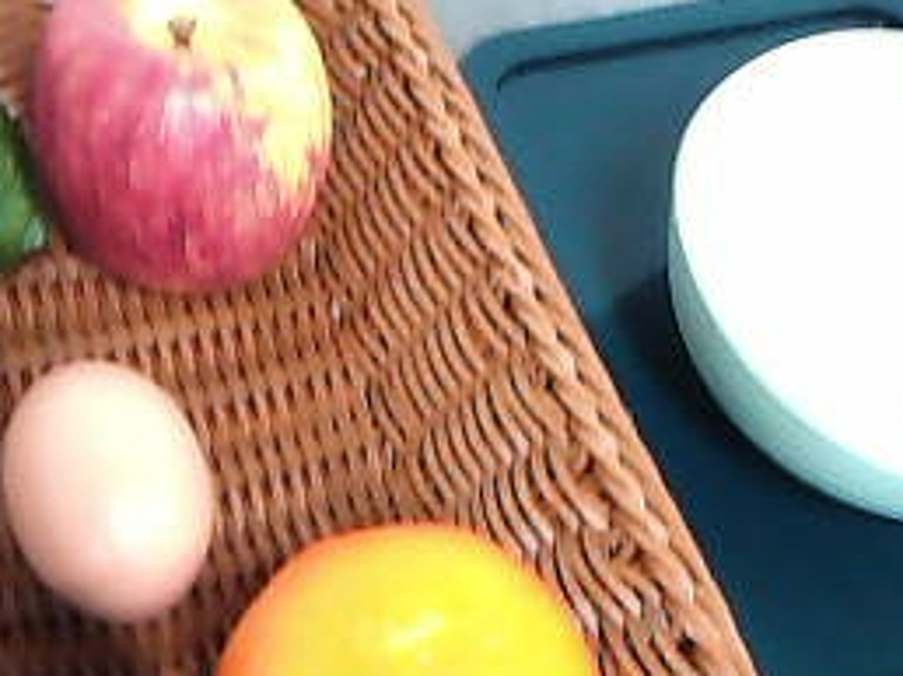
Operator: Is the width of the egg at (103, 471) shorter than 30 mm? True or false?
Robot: false
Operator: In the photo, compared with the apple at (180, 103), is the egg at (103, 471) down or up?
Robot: down
